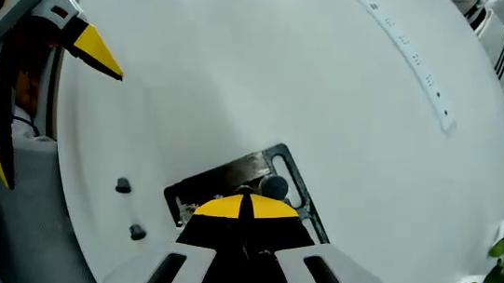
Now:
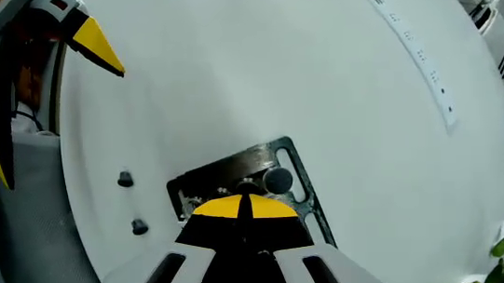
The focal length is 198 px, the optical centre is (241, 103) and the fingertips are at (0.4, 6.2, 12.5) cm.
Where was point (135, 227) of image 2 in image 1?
[133, 232]
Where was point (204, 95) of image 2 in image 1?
[201, 102]
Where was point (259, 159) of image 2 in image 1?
[255, 167]
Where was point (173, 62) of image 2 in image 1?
[171, 68]
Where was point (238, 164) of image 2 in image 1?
[235, 171]
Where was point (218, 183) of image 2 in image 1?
[215, 191]
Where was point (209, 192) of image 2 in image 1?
[206, 199]
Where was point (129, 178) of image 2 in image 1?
[126, 184]
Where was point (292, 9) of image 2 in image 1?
[287, 16]
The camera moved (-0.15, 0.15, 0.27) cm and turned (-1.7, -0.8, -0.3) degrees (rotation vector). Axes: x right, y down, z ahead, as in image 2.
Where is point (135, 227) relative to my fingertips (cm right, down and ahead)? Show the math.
Same point in image 1: (133, 232)
Lens distortion: too large to triangulate
Depth: about 16.0 cm
Right of the camera: about -11.4 cm
Down from the camera: about 13.3 cm
From the fingertips = (right, down, depth) - fingertips = (-11.4, 13.3, 16.0) - (0.4, 6.2, 12.5) = (-11.8, 7.1, 3.5) cm
Would closing now pinch that exact spot? no
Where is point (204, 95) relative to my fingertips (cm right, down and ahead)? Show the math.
Same point in image 1: (201, 102)
Lens distortion: small
Corrected for the turn = (201, 102) rotated by (1.7, 0.8, 0.3) degrees = (204, 96)
Shift in y = 96 - 95 = 1 px, too small to triangulate
Depth: about 22.0 cm
Right of the camera = (x - centre x) * depth / focal length = (204 - 241) * 22.0 / 198 = -4.1 cm
Down from the camera = (y - centre y) * depth / focal length = (95 - 103) * 22.0 / 198 = -0.9 cm
From the fingertips = (right, down, depth) - fingertips = (-4.1, -0.9, 22.0) - (0.4, 6.2, 12.5) = (-4.5, -7.1, 9.5) cm
Would closing now pinch that exact spot? no
